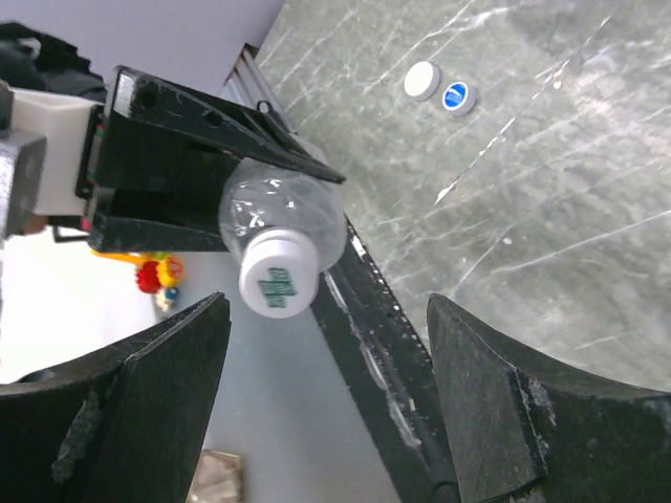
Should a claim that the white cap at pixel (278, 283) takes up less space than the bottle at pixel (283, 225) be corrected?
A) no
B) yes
A)

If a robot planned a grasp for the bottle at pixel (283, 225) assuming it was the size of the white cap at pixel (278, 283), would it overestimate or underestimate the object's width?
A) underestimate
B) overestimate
A)

